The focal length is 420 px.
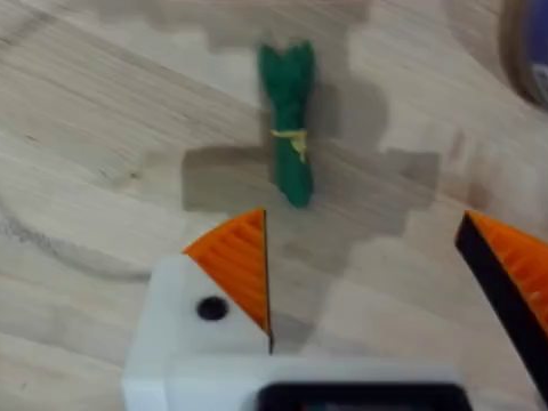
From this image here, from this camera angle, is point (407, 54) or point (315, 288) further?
point (315, 288)

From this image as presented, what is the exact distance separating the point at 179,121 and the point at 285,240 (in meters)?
0.115

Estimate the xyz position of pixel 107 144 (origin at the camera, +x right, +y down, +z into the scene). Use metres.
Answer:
(-0.111, -0.041, 0.277)

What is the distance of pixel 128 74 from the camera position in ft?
0.869

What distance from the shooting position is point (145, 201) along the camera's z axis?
0.958 feet

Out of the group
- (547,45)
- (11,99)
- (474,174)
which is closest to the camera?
(547,45)

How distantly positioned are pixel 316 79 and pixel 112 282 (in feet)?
0.683

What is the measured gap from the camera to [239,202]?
0.300 metres

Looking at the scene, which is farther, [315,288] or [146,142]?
[315,288]

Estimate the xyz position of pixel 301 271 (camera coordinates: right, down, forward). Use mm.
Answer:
(22, 51, 323)

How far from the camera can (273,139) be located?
28.8 centimetres

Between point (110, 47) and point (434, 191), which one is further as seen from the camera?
point (434, 191)

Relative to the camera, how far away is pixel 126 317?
0.319 metres

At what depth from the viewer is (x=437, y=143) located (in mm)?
302

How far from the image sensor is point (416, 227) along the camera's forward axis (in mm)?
322

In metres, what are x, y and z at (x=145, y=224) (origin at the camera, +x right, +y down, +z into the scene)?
(-0.092, 0.014, 0.297)

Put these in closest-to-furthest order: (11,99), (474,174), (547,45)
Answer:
1. (547,45)
2. (11,99)
3. (474,174)

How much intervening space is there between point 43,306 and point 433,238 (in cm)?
30.2

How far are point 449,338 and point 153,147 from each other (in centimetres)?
28.9

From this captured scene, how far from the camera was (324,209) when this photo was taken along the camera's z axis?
0.309 metres

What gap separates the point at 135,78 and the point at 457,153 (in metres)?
0.231

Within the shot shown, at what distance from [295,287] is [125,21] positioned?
22.0 cm

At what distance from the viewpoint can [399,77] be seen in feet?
0.934
